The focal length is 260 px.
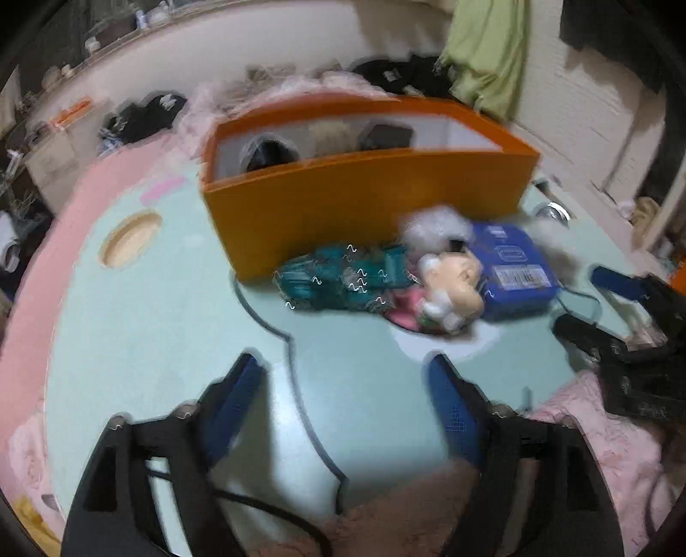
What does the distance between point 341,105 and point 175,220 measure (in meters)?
0.177

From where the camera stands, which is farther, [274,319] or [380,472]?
[274,319]

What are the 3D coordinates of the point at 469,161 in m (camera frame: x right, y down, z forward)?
(0.074, -0.073, 0.126)

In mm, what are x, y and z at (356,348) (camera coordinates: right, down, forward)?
(8, 29, 128)

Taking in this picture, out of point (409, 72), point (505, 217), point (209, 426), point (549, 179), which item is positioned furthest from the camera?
point (409, 72)

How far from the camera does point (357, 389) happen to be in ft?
0.377

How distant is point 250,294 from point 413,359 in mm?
97

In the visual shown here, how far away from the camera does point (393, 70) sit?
3.087 feet

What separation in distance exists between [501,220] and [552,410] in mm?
155

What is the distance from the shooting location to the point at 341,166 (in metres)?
0.111

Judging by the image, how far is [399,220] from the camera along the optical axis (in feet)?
0.490

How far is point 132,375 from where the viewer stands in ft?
0.367

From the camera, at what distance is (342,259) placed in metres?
0.131

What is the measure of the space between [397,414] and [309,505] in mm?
57

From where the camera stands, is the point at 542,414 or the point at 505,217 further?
the point at 505,217

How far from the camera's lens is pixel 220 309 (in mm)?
141

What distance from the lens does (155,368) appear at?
0.381 feet
